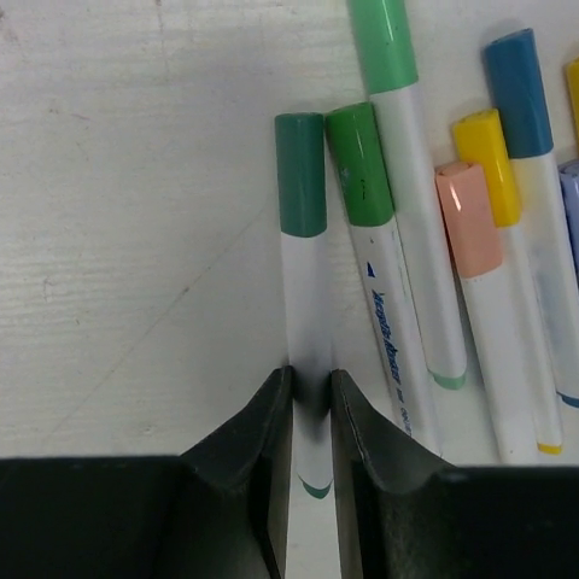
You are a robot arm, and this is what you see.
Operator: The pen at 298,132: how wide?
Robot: 13 mm, roughly.
